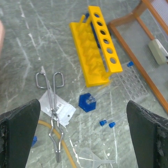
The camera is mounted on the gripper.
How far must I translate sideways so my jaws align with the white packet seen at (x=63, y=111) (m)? left: 0.06 m
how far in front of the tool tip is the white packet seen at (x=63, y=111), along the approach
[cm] 12 cm
